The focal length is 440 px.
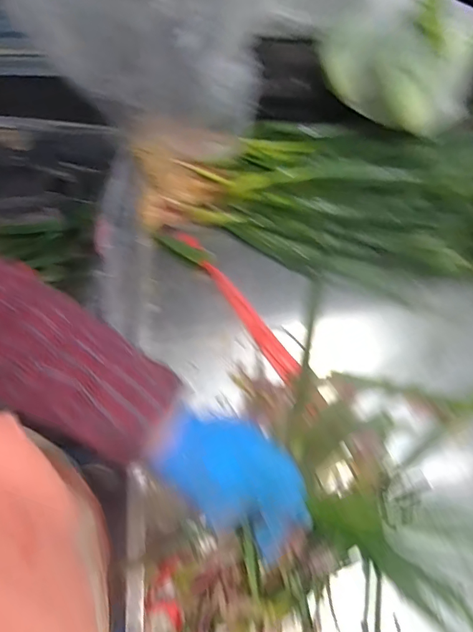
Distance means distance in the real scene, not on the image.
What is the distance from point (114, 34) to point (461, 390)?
0.724 m

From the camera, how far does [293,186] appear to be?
2.109 feet

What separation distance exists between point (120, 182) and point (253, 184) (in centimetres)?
19.3

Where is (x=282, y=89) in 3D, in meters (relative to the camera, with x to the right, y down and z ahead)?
(0.072, -0.356, 0.684)

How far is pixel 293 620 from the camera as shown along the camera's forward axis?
0.494 metres

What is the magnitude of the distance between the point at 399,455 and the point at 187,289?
346mm

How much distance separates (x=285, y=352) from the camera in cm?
60.4

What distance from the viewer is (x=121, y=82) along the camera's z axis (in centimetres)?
64.0

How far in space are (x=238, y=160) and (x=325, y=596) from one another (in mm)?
575

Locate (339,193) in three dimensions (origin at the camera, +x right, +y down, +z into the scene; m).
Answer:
(0.150, -0.180, 0.649)

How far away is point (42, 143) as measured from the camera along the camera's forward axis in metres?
0.689

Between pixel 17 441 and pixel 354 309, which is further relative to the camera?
pixel 354 309

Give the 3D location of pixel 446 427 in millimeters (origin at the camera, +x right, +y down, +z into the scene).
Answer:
(271, 143, 594)

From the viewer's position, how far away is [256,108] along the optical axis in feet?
2.060

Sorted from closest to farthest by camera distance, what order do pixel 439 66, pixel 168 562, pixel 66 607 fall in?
pixel 66 607, pixel 168 562, pixel 439 66

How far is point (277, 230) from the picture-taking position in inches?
25.37

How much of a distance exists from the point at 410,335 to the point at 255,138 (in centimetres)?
35.9

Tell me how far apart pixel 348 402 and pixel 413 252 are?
24.2 centimetres

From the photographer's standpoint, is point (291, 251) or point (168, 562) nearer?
point (168, 562)

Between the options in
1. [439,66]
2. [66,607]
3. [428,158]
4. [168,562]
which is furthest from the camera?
[428,158]

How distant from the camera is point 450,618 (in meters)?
0.520

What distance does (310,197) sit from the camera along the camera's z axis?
0.646m

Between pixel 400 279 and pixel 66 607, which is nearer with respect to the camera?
pixel 66 607
